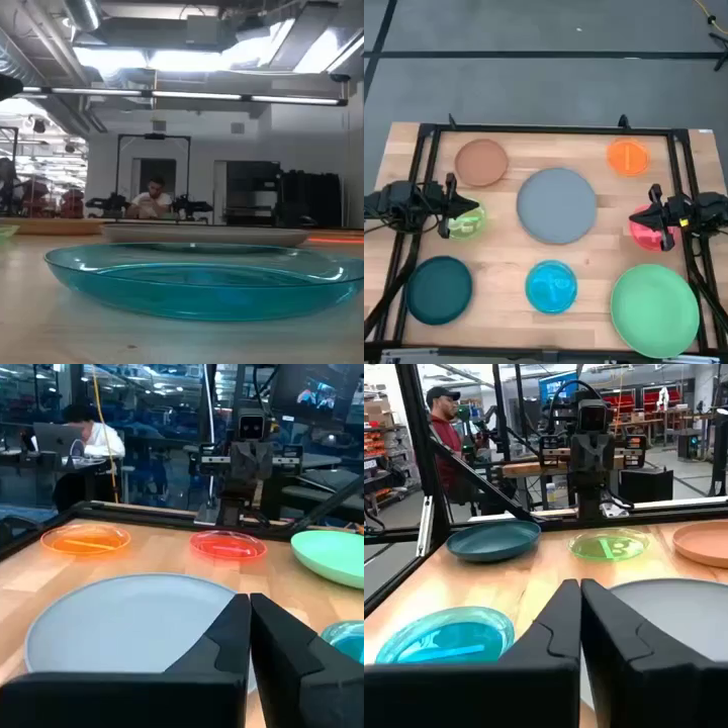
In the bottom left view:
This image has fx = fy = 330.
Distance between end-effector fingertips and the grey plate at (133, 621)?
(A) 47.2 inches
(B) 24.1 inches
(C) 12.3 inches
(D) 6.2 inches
C
